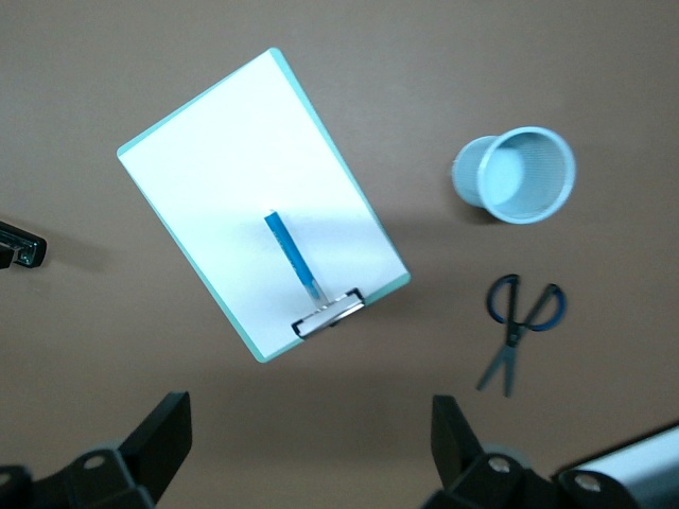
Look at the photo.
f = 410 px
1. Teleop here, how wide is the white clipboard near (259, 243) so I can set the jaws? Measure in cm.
approximately 22.0 centimetres
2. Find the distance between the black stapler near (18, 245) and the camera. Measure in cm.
approximately 48.0 centimetres
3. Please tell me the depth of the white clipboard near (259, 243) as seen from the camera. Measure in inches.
approximately 19.4 inches
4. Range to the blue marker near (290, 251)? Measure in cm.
approximately 48.1 centimetres
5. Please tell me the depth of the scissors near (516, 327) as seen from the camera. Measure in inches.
approximately 20.2 inches
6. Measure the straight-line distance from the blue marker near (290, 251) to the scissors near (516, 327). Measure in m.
approximately 0.296 metres
